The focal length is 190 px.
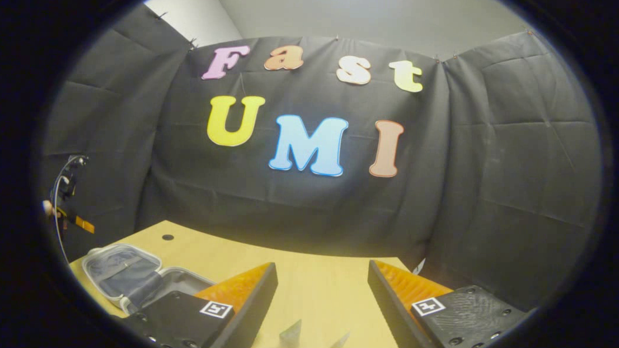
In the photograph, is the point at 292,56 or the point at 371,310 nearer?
the point at 371,310

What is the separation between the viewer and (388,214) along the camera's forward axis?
82.2 centimetres

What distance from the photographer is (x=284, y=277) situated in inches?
21.08

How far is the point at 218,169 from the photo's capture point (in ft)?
2.85

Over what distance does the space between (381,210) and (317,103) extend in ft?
2.16

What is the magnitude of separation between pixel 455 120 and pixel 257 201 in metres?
1.12

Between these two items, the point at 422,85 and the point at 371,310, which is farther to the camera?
the point at 422,85

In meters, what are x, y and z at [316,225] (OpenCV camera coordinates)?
(0.031, 0.272, 0.844)

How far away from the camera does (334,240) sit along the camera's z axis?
0.84 m

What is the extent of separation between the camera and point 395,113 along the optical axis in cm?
82.1

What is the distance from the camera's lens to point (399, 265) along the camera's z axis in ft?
2.15

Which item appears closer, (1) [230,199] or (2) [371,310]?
(2) [371,310]

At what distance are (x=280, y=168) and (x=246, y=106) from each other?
16.03 inches

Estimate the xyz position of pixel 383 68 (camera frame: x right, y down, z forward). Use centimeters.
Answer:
(39.8, -67.4, 82.8)

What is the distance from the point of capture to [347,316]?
357 mm

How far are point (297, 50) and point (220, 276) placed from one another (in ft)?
4.12

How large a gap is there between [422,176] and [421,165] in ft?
0.21

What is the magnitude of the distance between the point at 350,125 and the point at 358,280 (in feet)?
2.45

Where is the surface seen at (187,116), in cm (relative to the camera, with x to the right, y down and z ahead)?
(-71.9, -38.5, 87.7)

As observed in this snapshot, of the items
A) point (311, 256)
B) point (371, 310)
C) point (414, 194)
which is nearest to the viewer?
point (371, 310)

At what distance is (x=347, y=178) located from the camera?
83.5 cm

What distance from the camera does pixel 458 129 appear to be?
0.70 metres

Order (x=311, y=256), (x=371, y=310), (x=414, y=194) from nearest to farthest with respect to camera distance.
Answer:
(x=371, y=310)
(x=311, y=256)
(x=414, y=194)
